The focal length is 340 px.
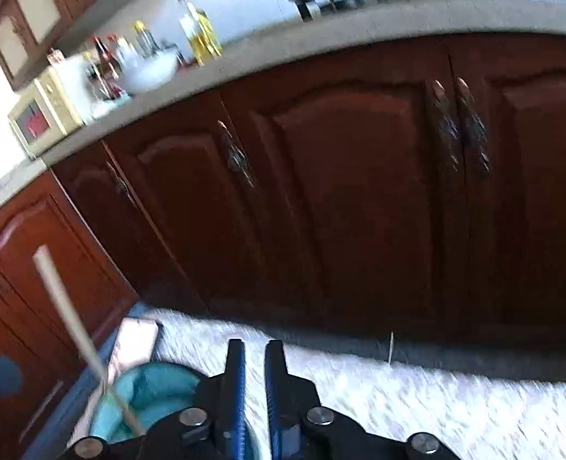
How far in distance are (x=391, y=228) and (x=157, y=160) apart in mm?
558

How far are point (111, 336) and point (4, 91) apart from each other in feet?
4.453

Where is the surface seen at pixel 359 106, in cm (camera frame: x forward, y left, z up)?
(50.6, -12.5, 19.9)

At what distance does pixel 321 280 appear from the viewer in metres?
0.813

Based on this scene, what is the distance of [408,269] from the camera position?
67.5 cm

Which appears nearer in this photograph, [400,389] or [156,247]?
[400,389]

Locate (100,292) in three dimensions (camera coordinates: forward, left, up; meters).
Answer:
(1.118, 0.689, -0.228)

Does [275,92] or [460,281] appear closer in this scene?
[275,92]

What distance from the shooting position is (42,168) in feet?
3.135

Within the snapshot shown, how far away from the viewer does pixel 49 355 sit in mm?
910

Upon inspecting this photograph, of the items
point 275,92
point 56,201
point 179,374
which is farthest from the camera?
point 56,201

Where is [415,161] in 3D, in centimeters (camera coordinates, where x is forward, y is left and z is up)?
(52.4, -22.2, 11.8)

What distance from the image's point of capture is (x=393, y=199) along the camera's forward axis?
1.936 feet

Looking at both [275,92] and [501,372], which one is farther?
[501,372]

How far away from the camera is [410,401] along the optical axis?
20.0 centimetres

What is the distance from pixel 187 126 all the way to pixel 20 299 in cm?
81.3

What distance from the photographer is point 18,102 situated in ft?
3.363

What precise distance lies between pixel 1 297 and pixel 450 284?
1270mm

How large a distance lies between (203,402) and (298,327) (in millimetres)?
941

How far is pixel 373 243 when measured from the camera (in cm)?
67.4

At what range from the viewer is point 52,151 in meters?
0.930

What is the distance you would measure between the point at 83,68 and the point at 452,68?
49.09 inches

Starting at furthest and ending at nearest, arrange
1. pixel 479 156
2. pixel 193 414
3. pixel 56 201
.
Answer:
pixel 56 201, pixel 479 156, pixel 193 414
